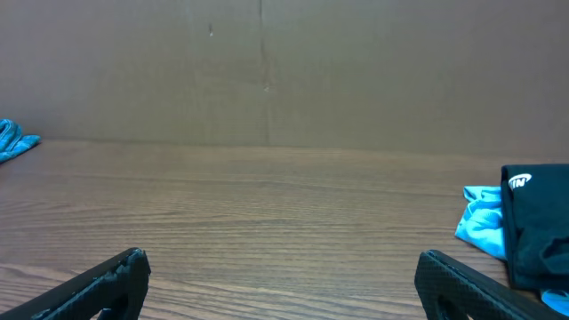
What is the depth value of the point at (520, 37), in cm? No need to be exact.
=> 49 cm.
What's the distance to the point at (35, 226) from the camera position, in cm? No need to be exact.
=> 41 cm.
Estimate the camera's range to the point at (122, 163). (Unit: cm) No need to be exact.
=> 59 cm.
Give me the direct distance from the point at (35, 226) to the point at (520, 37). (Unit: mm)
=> 828 mm.
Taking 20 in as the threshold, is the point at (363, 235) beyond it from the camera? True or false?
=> False.
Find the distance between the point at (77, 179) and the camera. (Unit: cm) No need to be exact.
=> 54 cm.
